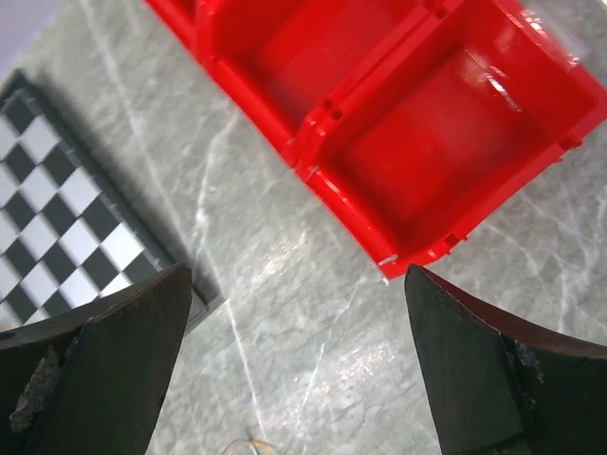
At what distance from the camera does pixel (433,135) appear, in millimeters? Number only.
311
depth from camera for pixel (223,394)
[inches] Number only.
14.8
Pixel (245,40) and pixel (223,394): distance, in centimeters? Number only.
33.6
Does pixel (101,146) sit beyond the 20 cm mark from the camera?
Yes.
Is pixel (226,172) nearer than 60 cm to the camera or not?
Yes.
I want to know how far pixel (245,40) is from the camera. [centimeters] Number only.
31.4
